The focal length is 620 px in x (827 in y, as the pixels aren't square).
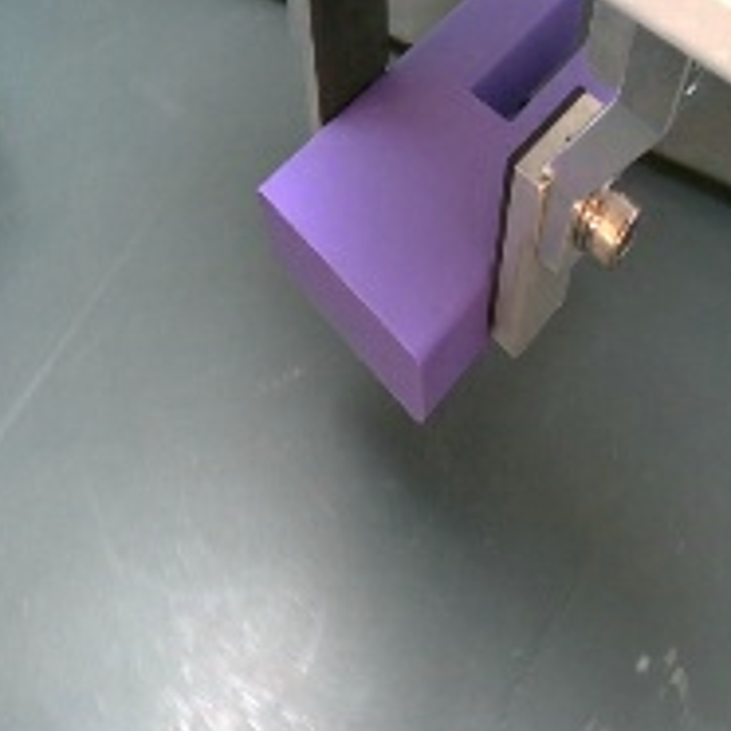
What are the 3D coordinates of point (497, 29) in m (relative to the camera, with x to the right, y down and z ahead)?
(0.033, -0.064, 0.151)

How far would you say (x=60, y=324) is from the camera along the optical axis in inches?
8.57

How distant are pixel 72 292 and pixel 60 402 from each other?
0.034m

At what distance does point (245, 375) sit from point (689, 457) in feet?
0.490

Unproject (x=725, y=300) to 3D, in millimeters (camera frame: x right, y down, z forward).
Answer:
(136, -18, 223)

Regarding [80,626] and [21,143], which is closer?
[80,626]

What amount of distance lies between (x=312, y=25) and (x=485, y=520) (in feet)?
0.389

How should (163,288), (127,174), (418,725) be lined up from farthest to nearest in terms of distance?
(127,174) → (163,288) → (418,725)

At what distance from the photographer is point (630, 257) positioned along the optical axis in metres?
0.231

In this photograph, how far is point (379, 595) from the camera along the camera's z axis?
0.180 metres

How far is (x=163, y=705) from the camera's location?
0.168m

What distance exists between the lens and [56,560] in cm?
18.4

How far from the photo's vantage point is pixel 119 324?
21.7cm

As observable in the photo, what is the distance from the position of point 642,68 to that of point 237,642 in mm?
147

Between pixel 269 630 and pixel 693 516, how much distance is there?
0.436 feet

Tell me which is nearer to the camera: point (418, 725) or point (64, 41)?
point (418, 725)

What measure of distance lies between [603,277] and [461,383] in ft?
0.221

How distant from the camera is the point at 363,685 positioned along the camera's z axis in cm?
17.0

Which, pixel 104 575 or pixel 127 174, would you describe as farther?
pixel 127 174

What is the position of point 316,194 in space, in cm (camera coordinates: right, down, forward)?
(-1.0, -2.8, 13.3)

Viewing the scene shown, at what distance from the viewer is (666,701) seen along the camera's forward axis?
0.167 meters

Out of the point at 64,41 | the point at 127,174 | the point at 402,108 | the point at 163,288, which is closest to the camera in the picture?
the point at 402,108

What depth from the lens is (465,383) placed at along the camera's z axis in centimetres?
20.8
